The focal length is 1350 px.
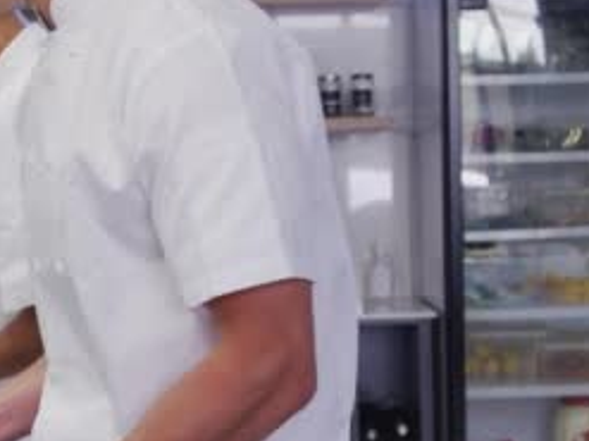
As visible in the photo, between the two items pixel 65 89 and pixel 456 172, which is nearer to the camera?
pixel 65 89

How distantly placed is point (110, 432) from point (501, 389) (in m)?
3.13

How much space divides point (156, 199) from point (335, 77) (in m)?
3.40

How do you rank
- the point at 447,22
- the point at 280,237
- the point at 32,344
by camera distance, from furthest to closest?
the point at 447,22
the point at 32,344
the point at 280,237

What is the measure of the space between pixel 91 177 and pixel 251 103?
17 cm

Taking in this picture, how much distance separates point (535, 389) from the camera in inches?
172

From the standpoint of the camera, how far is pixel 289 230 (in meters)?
1.24

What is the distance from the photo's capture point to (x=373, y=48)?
4.78 meters

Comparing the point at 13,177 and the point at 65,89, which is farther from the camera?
the point at 13,177

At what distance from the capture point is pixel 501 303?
4.43 m

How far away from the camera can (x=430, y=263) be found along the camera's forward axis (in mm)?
4483

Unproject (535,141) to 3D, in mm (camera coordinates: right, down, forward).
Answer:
(769, -252, 4479)

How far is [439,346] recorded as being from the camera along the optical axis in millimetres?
4245

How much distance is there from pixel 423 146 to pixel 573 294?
684 mm

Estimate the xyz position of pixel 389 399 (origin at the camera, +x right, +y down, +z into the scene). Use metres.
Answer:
(0.32, 0.61, 4.66)

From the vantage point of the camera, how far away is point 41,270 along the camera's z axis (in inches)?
55.1

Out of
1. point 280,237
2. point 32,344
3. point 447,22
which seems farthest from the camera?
point 447,22

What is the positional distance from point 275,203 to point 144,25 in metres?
0.22

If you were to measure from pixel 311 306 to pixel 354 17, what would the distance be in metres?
3.57

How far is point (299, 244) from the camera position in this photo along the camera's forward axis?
4.11ft

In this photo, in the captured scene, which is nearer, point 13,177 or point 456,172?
point 13,177

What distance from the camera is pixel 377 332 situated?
15.4ft

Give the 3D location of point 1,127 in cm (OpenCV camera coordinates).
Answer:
(-49, -16, 222)
